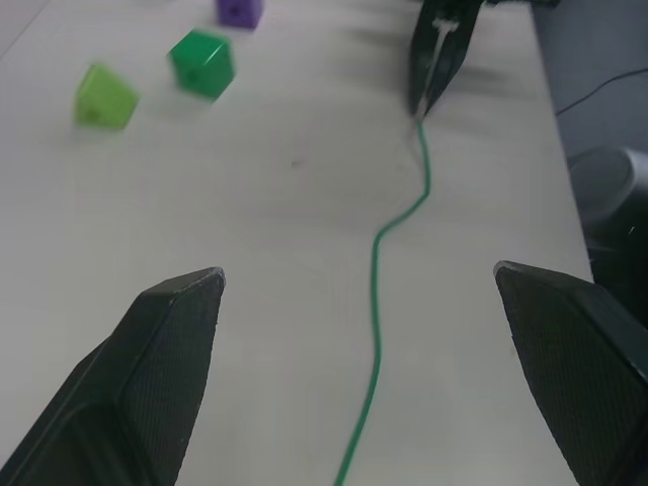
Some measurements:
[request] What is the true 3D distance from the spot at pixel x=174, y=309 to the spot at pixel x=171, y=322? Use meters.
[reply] ~0.003 meters
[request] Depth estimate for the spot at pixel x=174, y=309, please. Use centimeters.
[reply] It's roughly 7.2 centimeters from the lens.
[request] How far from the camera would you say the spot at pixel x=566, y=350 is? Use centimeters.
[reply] The spot at pixel x=566, y=350 sits about 7.1 centimeters away.
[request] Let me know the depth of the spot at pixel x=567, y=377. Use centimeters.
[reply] I'd say 7.0 centimeters.
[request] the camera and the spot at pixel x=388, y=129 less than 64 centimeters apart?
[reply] yep
